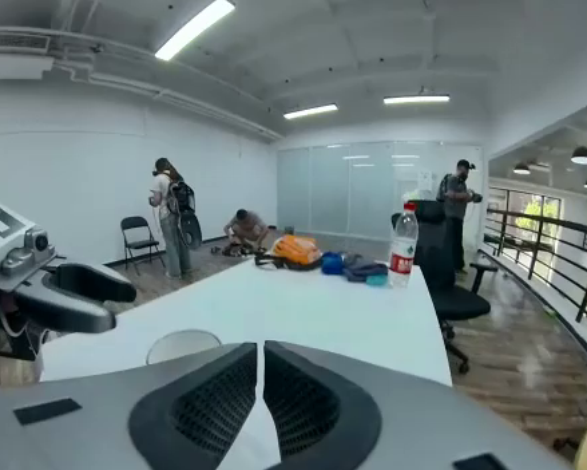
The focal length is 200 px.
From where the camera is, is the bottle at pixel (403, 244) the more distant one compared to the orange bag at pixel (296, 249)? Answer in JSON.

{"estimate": false}

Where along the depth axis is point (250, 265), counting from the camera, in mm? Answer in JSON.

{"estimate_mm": 693}

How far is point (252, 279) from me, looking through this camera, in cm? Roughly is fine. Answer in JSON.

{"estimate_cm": 58}

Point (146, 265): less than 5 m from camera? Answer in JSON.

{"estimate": true}

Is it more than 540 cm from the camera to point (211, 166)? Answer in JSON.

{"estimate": false}

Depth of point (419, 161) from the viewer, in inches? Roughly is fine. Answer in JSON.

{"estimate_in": 168}

